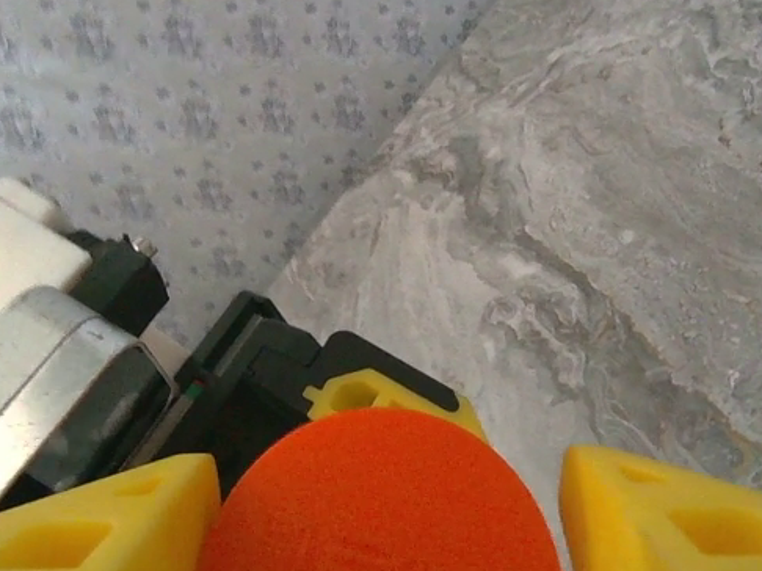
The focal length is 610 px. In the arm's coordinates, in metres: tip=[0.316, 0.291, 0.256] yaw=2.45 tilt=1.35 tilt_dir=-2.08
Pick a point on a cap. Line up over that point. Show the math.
Cap: pixel (381, 513)
Spot straight below the gripper: (390, 478)
Gap right in the picture ≈ 0.003 m
Gap up in the picture ≈ -0.009 m
Picture right, in the arm's axes = (cos(yaw), sin(yaw)) = (cos(2.45), sin(2.45)) = (-0.770, 0.638)
Picture up, in the arm's axes = (-sin(yaw), cos(yaw)) = (-0.638, -0.770)
Move = gap right × picture right + gap up × picture up = 0.003 × (-0.770, 0.638) + (-0.009) × (-0.638, -0.770) = (0.003, 0.009) m
Goal = tip + move = (0.316, 0.291) + (0.003, 0.009) = (0.319, 0.300) m
Distance to move = √(0.003² + 0.009²) = 0.009 m
Lined up before the move (within 0.02 m)? 0.009 < 0.02, so yes
